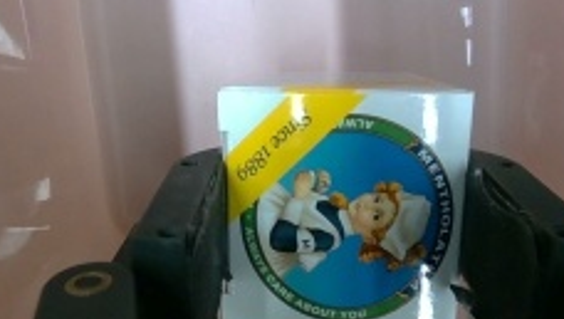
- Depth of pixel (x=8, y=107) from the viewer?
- Close to 18.4 cm.
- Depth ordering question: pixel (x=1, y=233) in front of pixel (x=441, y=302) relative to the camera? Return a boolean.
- False
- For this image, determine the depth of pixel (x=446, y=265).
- Estimated at 9.3 cm.
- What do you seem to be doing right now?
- You seem to be gripping a small package, or about to grip it, possibly to pick it up or put it down.
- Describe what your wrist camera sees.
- A white box with a yellow corner band and a round picture of a nurse-like figure sits between two black gripper fingers. Behind it are smooth, shiny, pinkish surfaces that look like the inside of a bin or tray.
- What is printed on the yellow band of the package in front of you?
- The words "Since 1889" are printed on it in dark lettering.
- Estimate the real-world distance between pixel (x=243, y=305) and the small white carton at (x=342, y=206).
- Somewhere around 2.5 cm.
